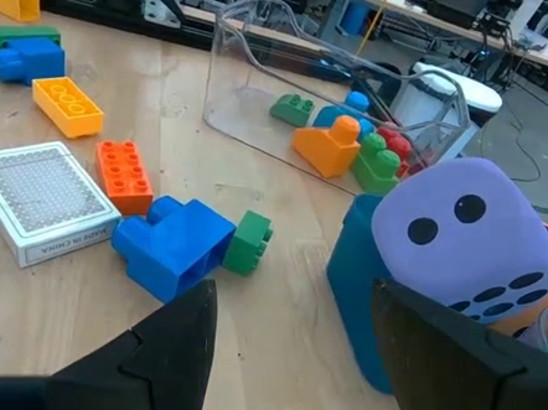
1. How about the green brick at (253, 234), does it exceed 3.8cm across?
nope
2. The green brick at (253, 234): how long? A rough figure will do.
5cm
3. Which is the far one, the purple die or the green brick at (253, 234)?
the green brick
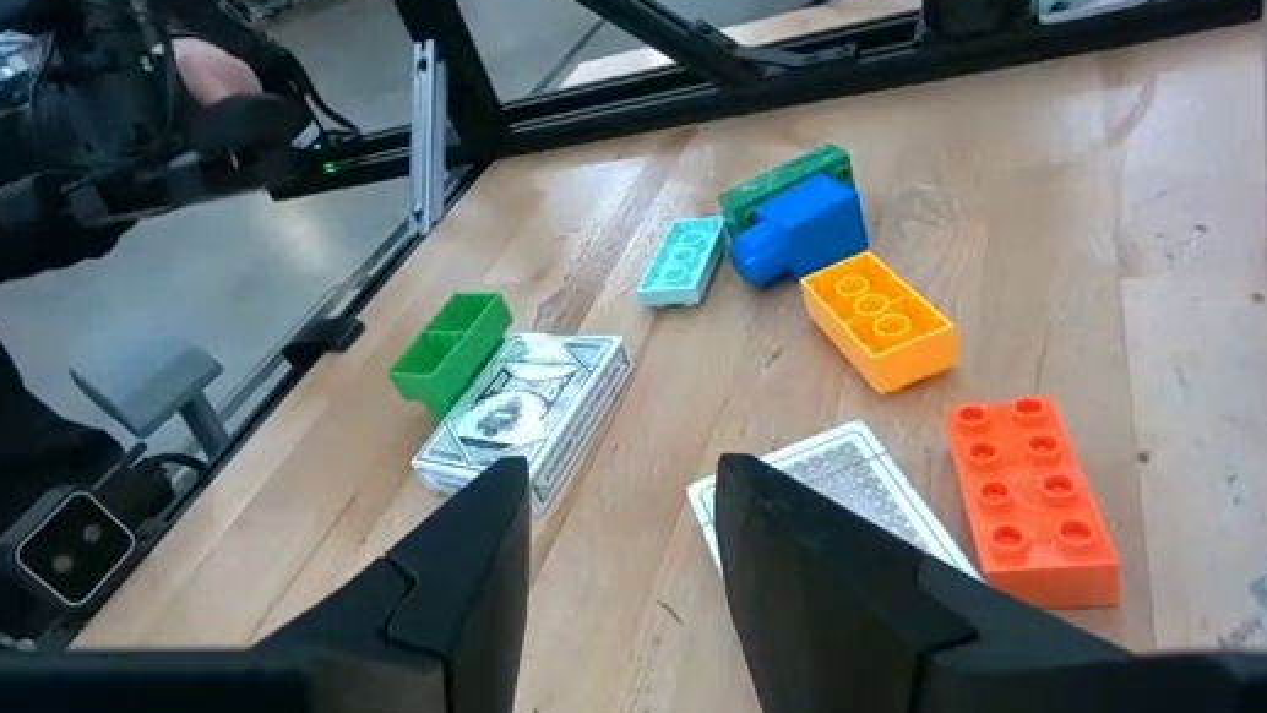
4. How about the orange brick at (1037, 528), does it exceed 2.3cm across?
yep
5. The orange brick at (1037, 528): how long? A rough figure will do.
6cm
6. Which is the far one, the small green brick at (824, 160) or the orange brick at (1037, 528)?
the small green brick
